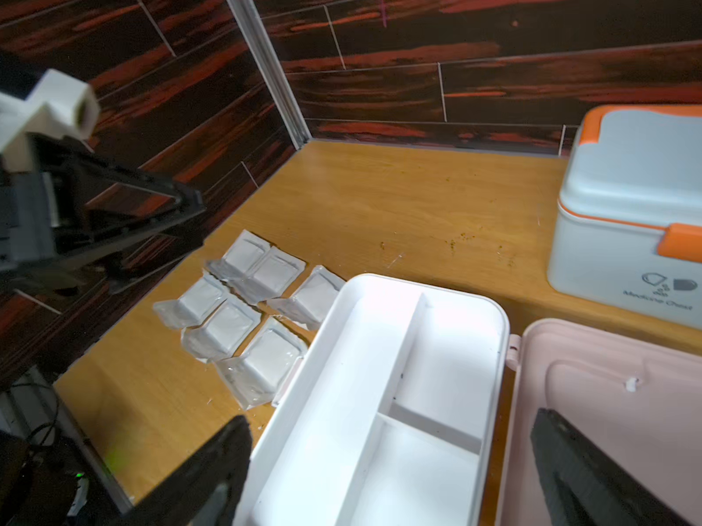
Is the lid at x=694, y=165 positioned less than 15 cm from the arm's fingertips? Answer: No.
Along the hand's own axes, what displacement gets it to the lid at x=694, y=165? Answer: 25.5 cm right, 4.5 cm up, 19.4 cm forward.
